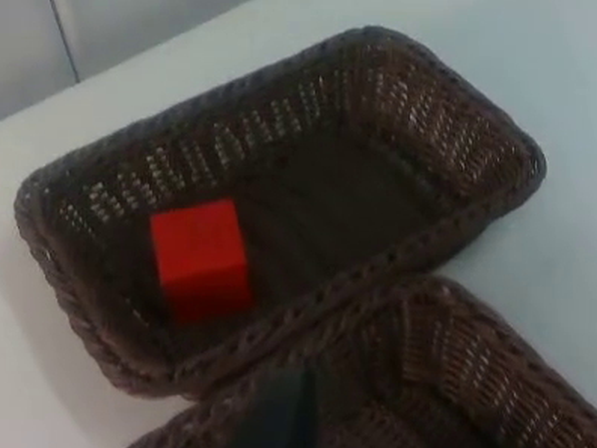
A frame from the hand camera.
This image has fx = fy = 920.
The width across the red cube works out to forty-eight millimetres.
